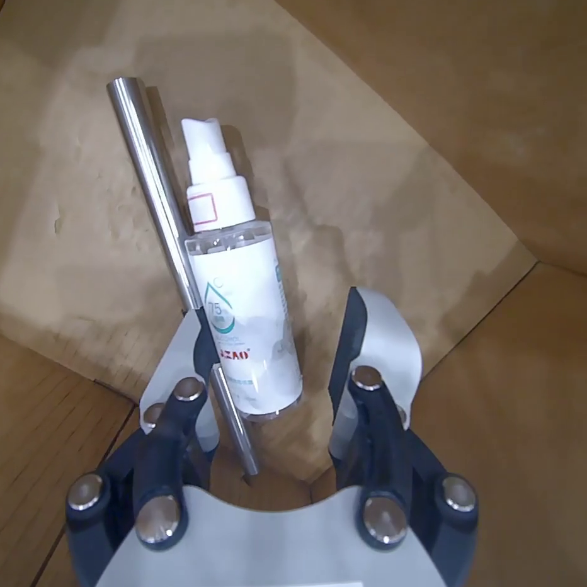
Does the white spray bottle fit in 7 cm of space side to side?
yes
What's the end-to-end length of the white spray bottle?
about 14.0 cm
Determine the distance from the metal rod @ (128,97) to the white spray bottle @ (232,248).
about 7.9 cm
